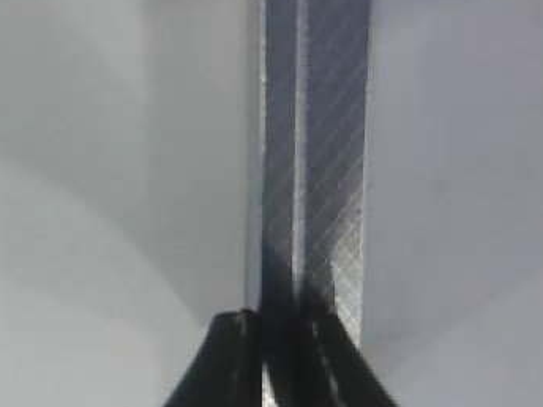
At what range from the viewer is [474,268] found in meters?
0.127

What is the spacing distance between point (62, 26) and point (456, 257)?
0.071m

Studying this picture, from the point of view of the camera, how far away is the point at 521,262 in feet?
0.419

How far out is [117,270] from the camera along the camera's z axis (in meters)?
0.125

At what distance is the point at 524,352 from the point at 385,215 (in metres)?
0.036

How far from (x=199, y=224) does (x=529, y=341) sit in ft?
0.193

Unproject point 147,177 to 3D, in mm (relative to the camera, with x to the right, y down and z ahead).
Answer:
(-19, -4, 120)

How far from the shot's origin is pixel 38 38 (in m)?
0.112

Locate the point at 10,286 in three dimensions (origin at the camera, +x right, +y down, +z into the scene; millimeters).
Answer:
(-41, 13, 124)

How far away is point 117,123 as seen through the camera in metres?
0.117

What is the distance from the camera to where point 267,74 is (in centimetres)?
11.4

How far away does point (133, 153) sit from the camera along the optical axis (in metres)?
0.119

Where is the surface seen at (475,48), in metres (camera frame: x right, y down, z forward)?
(0.030, -0.023, 0.115)

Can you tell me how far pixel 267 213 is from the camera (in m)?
0.118

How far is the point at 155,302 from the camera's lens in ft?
0.419

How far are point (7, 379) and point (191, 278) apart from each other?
3.5 cm

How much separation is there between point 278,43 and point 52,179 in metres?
0.040

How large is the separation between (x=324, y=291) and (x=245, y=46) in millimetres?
40
